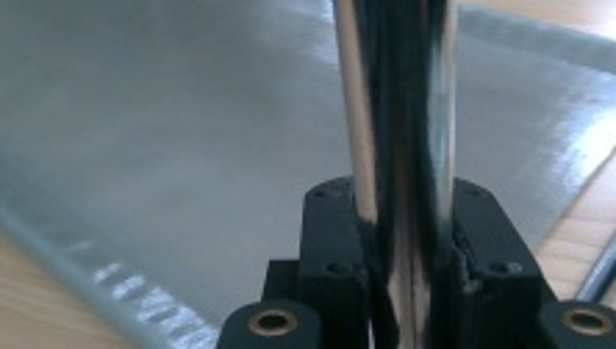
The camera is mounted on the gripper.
* **sensor-to-point at x=6, y=322 distance:** 219 mm
* **sensor-to-point at x=534, y=264 distance:** 77 mm
* **sensor-to-point at x=412, y=222 distance:** 70 mm
* **sensor-to-point at x=253, y=242 distance:** 235 mm
